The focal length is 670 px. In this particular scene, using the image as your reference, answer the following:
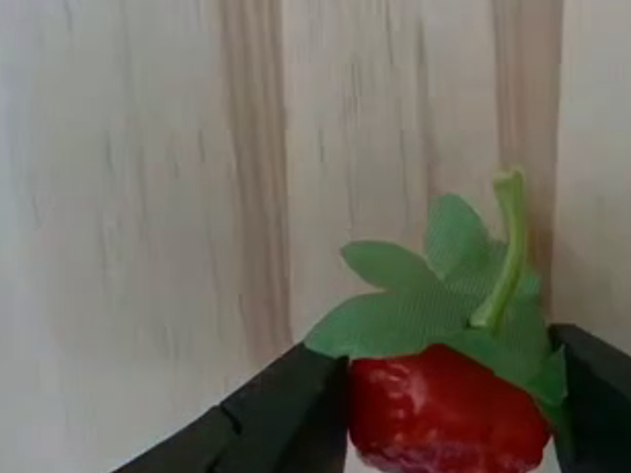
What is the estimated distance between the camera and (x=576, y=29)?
9.3 cm

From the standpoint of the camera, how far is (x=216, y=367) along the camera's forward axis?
0.359 feet

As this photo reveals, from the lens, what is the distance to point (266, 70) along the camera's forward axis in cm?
9.9

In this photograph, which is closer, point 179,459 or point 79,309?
point 179,459

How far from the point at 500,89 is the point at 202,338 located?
0.197 feet

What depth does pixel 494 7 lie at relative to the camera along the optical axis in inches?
3.69

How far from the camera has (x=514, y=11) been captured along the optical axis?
0.306 ft

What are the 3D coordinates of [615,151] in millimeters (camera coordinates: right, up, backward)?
(45, 13, -95)

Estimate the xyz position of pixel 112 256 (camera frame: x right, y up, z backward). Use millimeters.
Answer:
(-31, -3, -108)

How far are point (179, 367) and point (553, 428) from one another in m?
0.06

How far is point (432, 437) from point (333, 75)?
0.05 meters

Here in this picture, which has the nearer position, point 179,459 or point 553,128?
point 179,459

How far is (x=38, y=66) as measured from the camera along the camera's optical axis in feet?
0.34

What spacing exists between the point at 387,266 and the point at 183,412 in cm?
4.1

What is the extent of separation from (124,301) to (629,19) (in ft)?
0.29

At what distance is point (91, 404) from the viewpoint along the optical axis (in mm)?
112

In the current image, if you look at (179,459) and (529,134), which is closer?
(179,459)

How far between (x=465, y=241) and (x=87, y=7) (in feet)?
0.21

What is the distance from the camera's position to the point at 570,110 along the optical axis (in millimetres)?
95

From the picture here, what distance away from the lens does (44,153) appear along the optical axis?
0.347ft

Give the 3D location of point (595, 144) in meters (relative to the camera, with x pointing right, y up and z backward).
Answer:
(0.042, 0.014, -0.096)
